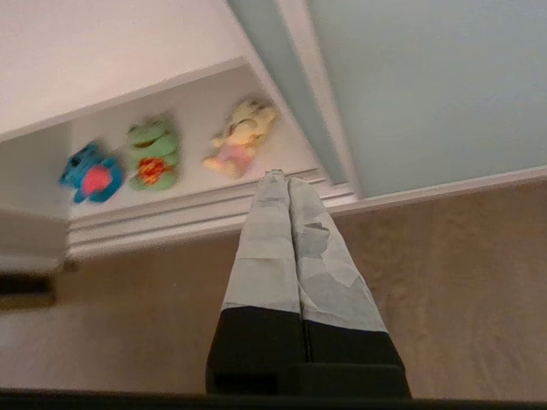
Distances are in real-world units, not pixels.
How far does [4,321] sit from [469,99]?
137.5 centimetres

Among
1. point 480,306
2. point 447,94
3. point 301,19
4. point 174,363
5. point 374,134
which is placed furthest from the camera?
point 174,363

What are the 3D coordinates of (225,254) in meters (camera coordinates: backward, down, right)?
(-0.974, 0.135, -0.128)

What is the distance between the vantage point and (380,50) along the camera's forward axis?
0.29 meters

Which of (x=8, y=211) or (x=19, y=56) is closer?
(x=19, y=56)

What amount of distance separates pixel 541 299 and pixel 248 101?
797 millimetres

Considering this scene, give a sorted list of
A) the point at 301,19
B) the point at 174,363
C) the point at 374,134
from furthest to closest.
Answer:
the point at 174,363 > the point at 374,134 > the point at 301,19

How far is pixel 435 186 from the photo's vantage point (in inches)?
30.65

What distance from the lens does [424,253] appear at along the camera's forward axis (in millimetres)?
856

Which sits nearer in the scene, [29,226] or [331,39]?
[331,39]

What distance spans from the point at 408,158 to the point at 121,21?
45.5 centimetres

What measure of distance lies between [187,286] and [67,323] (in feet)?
1.37

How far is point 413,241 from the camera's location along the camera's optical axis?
2.840 feet

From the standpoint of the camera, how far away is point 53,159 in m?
1.00

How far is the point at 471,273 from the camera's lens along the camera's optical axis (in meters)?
0.83

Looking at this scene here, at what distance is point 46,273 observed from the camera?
3.626 feet

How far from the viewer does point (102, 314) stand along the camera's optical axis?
1.03m

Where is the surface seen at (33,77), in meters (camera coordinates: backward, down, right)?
(-0.497, -0.182, -0.342)

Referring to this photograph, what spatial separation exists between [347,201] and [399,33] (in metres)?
0.58

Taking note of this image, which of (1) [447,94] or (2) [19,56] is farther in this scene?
(2) [19,56]

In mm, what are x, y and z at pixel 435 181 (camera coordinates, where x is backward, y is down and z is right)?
(-746, -45, 323)

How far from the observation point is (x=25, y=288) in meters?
1.09

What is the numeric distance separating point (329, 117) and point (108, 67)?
0.30 metres
